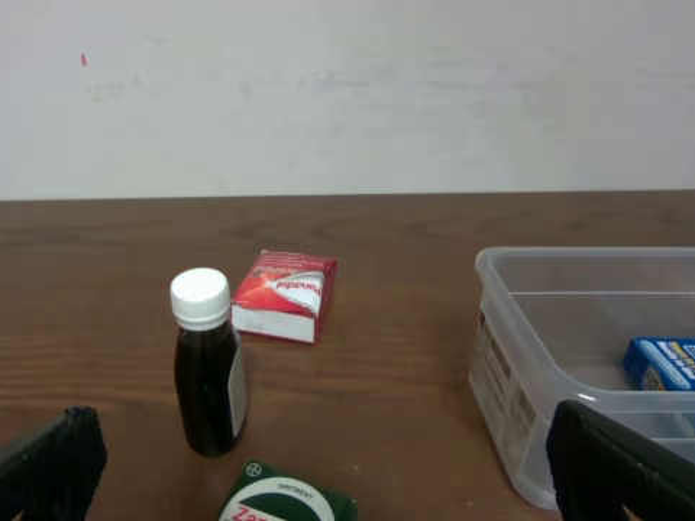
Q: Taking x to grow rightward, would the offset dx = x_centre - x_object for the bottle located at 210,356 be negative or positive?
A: Positive.
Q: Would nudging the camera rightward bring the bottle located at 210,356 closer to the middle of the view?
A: No.
